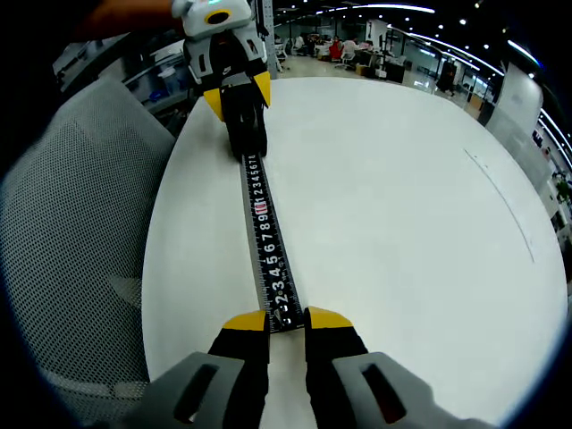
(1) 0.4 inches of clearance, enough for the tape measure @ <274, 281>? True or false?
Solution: False
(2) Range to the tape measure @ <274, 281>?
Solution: Maybe 4.9 inches.
